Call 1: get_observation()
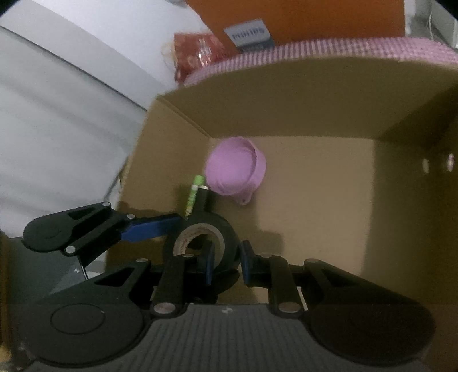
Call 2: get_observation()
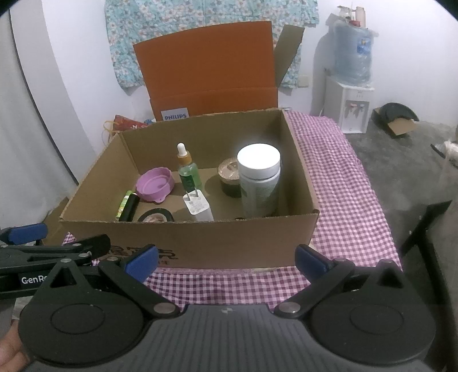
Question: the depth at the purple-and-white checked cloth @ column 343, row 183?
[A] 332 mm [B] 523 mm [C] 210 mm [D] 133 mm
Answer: [A] 332 mm

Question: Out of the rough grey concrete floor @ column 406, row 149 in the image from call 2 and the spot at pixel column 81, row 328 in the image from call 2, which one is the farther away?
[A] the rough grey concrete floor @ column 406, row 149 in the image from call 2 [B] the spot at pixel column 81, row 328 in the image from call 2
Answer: [A] the rough grey concrete floor @ column 406, row 149 in the image from call 2

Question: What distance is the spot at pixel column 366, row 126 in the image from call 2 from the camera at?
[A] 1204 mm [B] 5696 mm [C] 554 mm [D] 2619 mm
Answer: [A] 1204 mm

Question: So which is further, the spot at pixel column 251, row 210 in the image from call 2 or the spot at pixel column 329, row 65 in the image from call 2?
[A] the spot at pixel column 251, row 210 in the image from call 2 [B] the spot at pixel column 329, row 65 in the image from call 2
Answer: [B] the spot at pixel column 329, row 65 in the image from call 2

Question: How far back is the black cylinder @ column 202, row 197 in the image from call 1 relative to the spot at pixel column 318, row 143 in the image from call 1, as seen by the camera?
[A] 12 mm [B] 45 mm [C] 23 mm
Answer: [B] 45 mm

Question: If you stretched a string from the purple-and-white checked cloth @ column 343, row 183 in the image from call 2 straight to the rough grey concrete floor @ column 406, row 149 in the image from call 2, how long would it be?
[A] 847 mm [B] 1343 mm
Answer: [B] 1343 mm

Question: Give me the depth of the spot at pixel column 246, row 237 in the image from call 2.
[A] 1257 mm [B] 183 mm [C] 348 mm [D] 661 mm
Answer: [B] 183 mm

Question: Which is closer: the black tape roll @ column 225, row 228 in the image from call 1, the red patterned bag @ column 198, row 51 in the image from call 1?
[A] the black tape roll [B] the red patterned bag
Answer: [A] the black tape roll

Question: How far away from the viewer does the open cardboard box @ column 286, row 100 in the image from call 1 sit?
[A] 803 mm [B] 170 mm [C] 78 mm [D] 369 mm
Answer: [B] 170 mm

